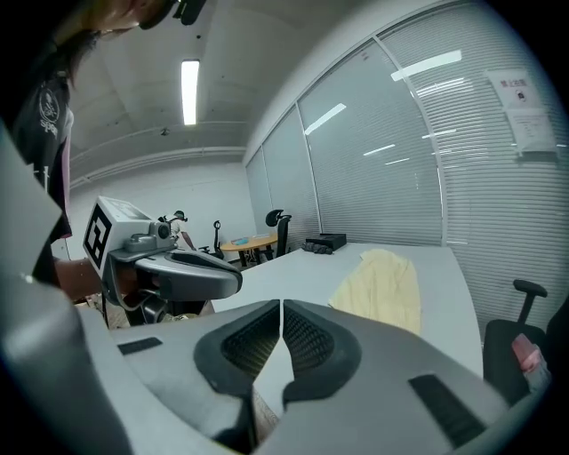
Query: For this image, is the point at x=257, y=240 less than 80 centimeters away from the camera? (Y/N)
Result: N
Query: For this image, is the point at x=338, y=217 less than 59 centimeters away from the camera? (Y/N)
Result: N
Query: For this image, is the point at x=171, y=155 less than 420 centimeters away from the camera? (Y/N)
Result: Y
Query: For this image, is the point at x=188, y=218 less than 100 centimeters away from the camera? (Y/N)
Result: N
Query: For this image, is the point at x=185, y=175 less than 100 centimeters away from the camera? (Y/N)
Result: N
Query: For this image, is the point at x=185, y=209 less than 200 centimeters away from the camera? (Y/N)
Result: N
